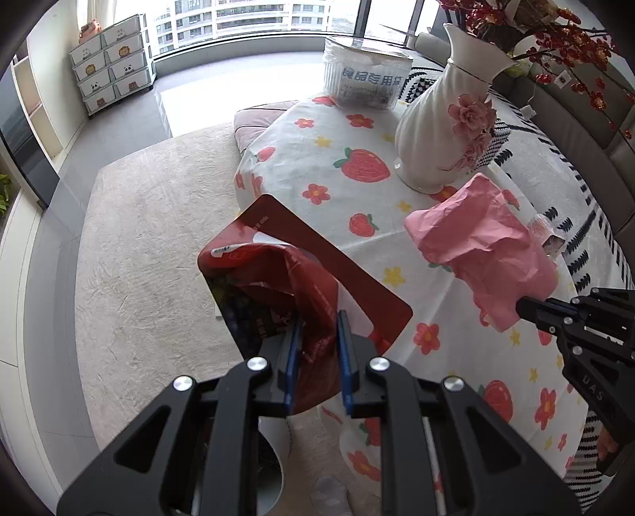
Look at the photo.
Prompt: If I'm looking through this camera, how far away is the spot at <184, 336>?
Response: About 55.8 centimeters.

Prompt: between the spot at <310, 423> and the spot at <281, 169> which is further from camera
Response: The spot at <310, 423> is the more distant one.

Prompt: depth of the spot at <262, 321>
Response: The depth is 11.7 centimeters.

Prompt: What distance separates the spot at <146, 239> from the camera?
Response: Looks like 67.4 centimeters.

Prompt: Which is farther out, the spot at <495, 313> or the spot at <278, 159>?
Response: The spot at <278, 159>, I'd say.

